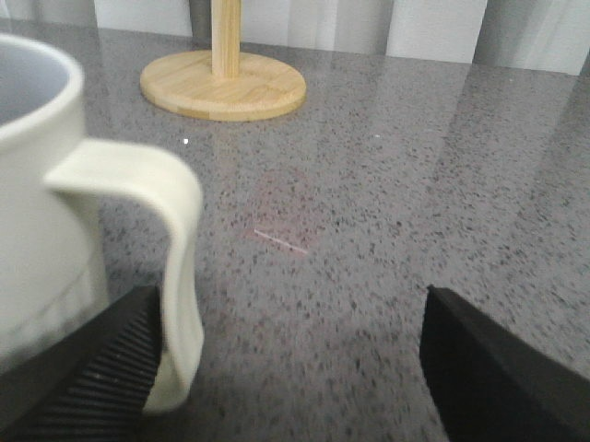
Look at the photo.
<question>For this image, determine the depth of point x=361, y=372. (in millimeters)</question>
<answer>160 millimeters</answer>
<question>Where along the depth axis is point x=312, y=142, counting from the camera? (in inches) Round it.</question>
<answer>12 inches</answer>
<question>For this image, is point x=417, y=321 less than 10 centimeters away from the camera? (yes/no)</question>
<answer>no</answer>
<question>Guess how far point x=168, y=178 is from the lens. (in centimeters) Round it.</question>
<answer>10 centimeters</answer>
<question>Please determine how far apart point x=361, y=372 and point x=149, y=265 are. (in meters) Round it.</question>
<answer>0.10 meters</answer>
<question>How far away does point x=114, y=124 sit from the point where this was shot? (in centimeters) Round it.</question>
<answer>30 centimeters</answer>
